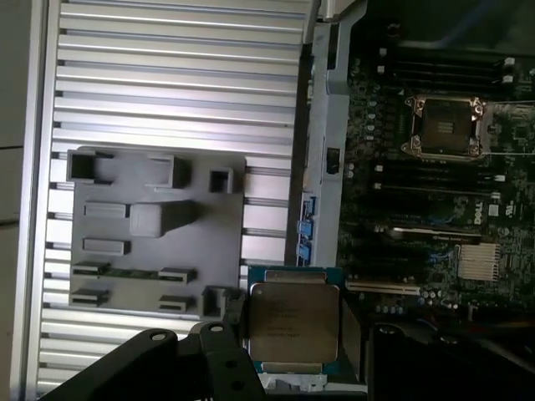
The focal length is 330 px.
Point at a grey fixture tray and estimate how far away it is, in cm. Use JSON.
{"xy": [156, 225], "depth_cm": 28.1}
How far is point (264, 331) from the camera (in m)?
0.157
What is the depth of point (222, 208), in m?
0.418
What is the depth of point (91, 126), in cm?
42.5
